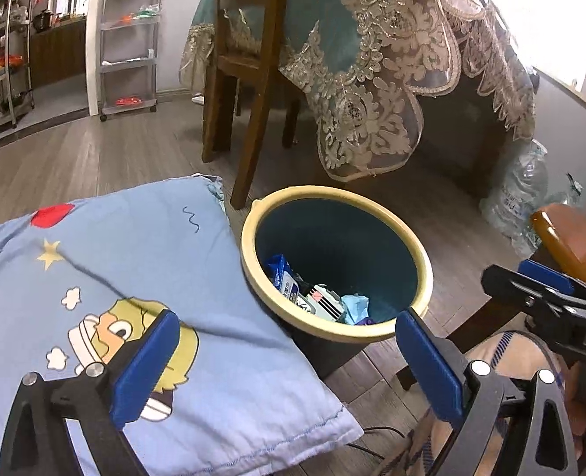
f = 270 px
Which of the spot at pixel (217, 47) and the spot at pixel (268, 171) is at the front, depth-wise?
the spot at pixel (217, 47)

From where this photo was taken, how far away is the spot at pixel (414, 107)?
32.8 centimetres

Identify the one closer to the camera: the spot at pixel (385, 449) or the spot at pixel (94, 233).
the spot at pixel (94, 233)

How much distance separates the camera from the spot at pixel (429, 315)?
62.7 centimetres

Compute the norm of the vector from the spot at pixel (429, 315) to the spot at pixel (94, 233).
75.0 centimetres

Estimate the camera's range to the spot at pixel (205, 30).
68.0 centimetres

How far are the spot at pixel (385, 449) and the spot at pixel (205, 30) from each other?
123.8 centimetres

